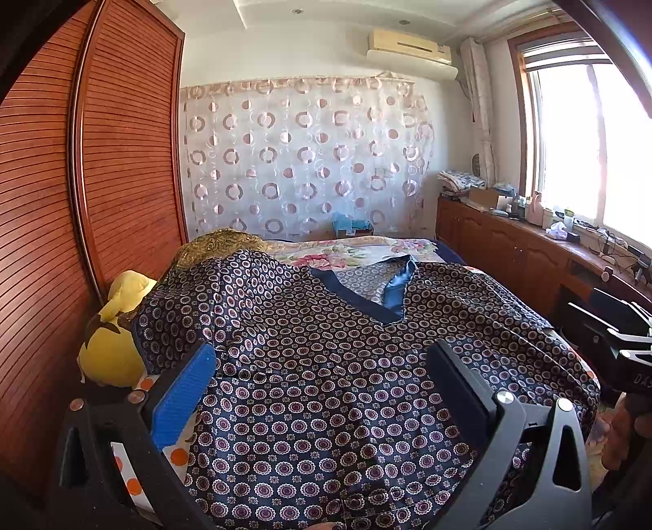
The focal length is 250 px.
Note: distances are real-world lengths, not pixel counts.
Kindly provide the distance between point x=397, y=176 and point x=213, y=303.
211.9 cm
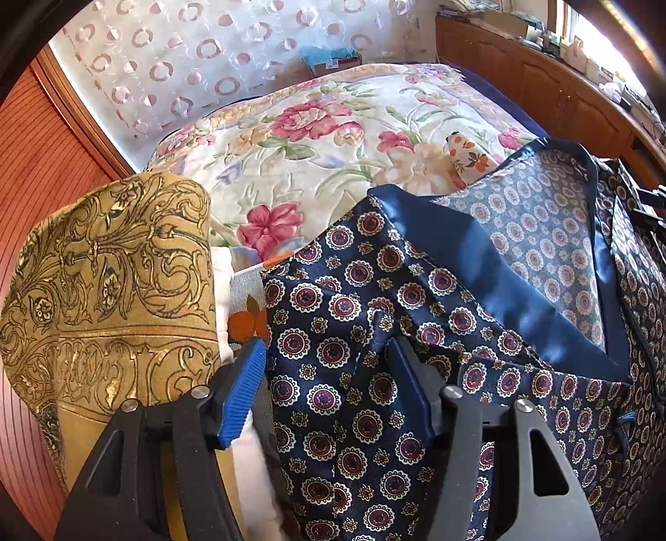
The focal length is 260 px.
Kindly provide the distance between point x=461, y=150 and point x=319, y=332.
57.7 cm
